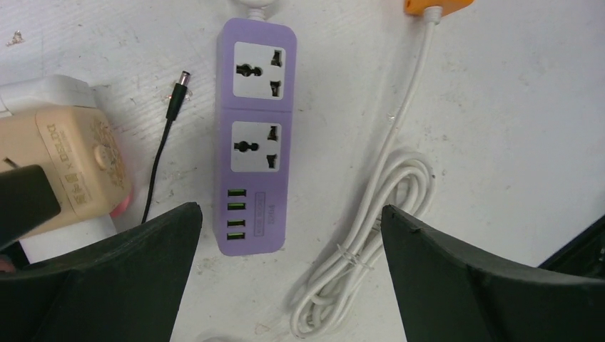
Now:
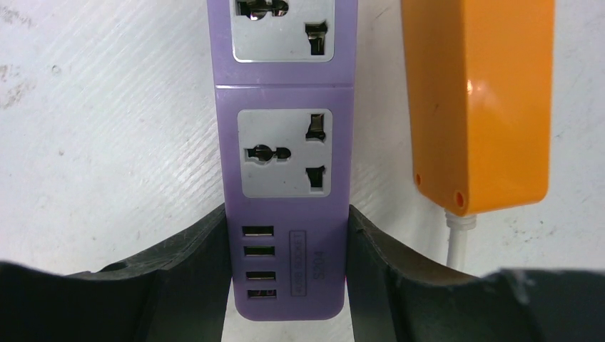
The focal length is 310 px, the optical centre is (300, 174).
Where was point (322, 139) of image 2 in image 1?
moved
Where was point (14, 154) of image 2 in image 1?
out of view
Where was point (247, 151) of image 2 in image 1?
moved
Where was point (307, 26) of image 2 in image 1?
moved
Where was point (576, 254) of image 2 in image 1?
[474, 87]
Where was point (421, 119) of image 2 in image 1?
out of view
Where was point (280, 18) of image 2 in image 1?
moved
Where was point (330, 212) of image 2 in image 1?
moved
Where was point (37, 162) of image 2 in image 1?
out of view
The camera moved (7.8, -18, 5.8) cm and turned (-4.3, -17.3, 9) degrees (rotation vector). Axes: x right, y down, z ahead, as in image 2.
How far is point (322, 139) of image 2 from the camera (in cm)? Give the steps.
Same point in image 1: it moved, so can't triangulate
Depth by eye ≈ 11.0 cm
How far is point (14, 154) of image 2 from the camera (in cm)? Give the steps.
Same point in image 1: out of view, so can't triangulate
Depth by eye ≈ 14.8 cm
